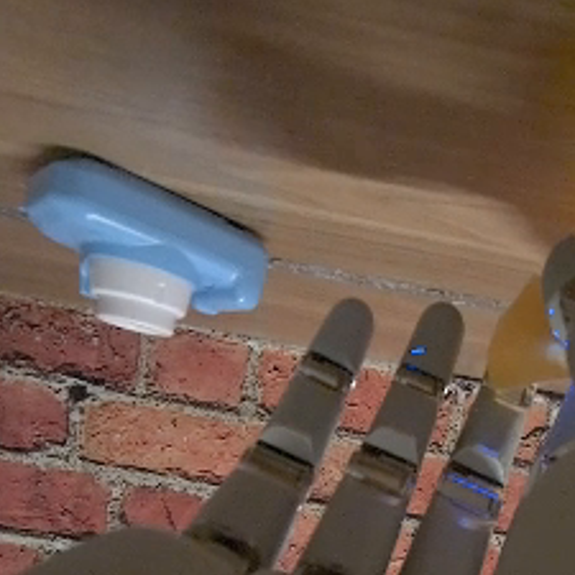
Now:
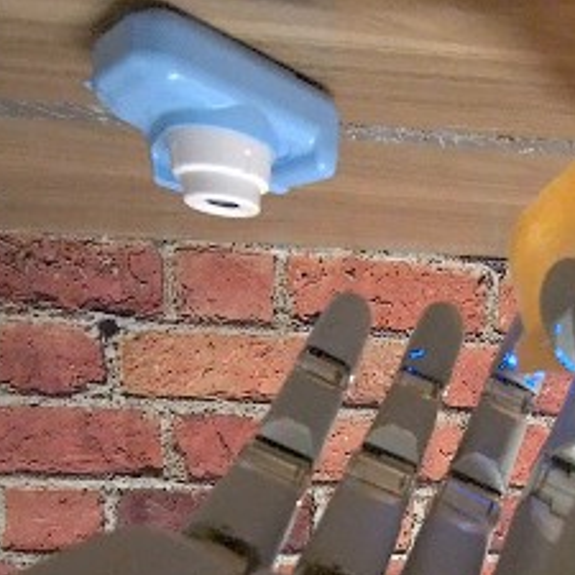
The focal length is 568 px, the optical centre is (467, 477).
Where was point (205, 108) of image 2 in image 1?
[123, 244]
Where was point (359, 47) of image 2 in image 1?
[277, 209]
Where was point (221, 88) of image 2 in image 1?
[140, 229]
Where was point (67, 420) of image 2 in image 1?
[19, 475]
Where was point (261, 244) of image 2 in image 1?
[239, 335]
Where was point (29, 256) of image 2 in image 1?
[15, 317]
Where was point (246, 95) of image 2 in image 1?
[166, 237]
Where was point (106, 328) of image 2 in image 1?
[75, 392]
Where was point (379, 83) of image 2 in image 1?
[305, 236]
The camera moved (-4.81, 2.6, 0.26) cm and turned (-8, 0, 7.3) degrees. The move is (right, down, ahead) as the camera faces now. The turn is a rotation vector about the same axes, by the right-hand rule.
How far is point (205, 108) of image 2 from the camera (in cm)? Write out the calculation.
In image 1: (123, 244)
Lens distortion: small, but non-square pixels can throw off triangulation
Depth ≈ 19.6 cm
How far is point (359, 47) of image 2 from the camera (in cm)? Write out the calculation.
In image 1: (277, 209)
Lens distortion: small, but non-square pixels can throw off triangulation
Depth ≈ 20.1 cm
